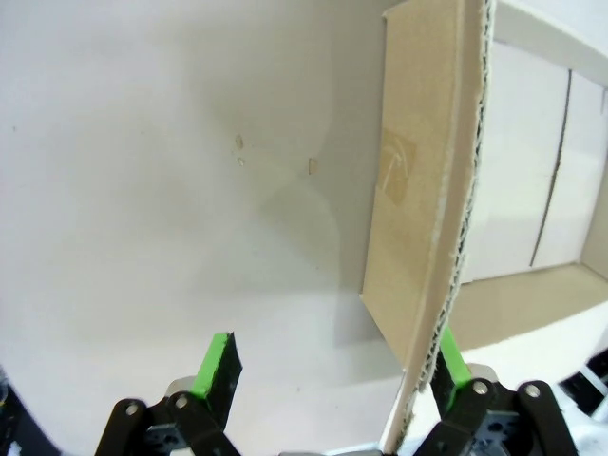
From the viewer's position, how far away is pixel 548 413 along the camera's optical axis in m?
0.07

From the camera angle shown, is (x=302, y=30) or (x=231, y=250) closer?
(x=302, y=30)

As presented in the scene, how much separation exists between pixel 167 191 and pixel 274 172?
0.08m

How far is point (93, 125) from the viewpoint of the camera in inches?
8.06

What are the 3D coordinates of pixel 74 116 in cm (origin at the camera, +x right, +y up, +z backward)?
(-17.3, 9.4, -19.7)

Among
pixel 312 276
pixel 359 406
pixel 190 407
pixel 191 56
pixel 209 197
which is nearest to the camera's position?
pixel 190 407

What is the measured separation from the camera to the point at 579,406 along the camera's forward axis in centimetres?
59.7

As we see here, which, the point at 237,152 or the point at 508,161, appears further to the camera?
the point at 508,161

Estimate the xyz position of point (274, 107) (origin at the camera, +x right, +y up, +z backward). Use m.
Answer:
(-0.026, 0.099, -0.232)

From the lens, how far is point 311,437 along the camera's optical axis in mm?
418

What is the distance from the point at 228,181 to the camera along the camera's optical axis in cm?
24.8

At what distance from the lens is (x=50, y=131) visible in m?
0.20

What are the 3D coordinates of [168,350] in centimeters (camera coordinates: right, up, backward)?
(-13.8, -10.1, -30.3)

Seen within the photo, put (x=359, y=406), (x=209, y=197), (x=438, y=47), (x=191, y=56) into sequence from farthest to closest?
(x=359, y=406) > (x=209, y=197) > (x=191, y=56) > (x=438, y=47)

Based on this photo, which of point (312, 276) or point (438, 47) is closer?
point (438, 47)

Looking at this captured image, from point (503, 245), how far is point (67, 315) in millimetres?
449

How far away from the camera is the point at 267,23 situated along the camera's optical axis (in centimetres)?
20.3

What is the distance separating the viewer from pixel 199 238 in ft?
0.86

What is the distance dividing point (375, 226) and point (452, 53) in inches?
6.32

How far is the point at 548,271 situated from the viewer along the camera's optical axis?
1.196ft

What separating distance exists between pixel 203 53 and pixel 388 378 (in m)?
0.39

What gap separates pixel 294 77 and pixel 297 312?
0.20m

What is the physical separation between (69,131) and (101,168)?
0.04 m
